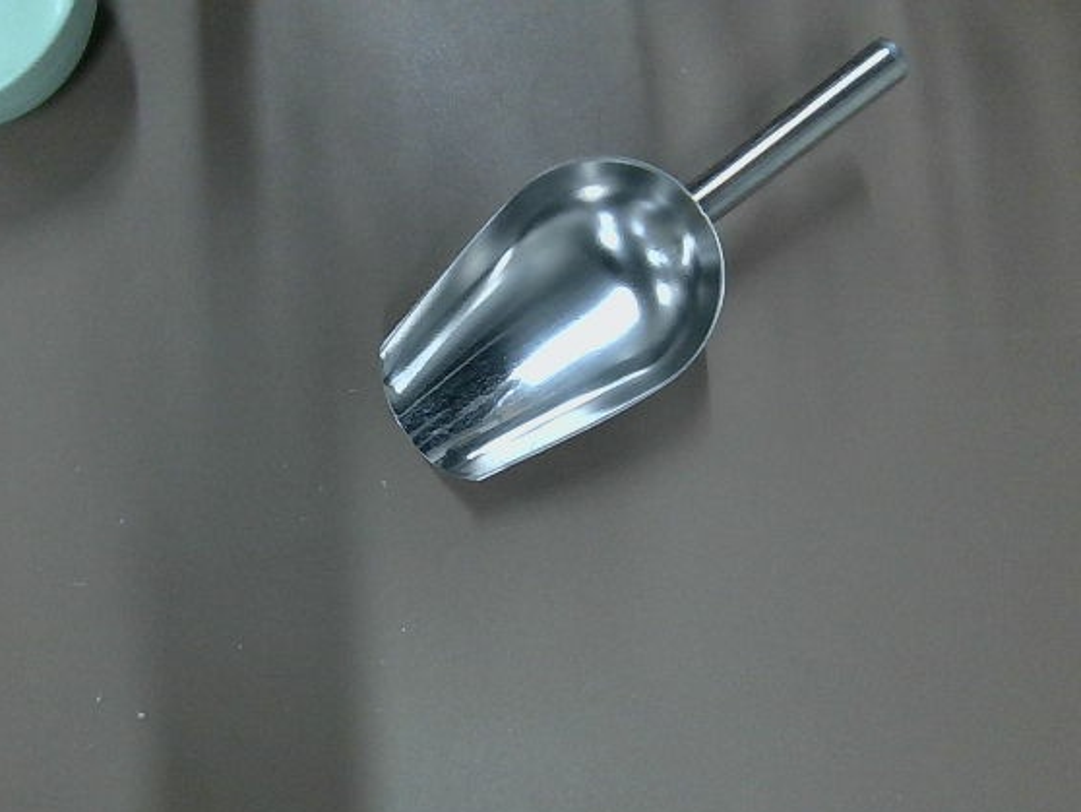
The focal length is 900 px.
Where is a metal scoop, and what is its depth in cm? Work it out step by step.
Location: (580, 301)
Edges: (572, 163), (717, 308)
Span in the image = √((717 − 572)² + (308 − 163)²) = 205 px
Physical span ≈ 8.1 cm
Distance = focal length × physical span ÷ span in the image = 900 × 8.1 ÷ 205 = 35.6 cm
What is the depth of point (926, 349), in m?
0.384
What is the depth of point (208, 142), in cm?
39.9
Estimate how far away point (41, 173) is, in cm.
40.0
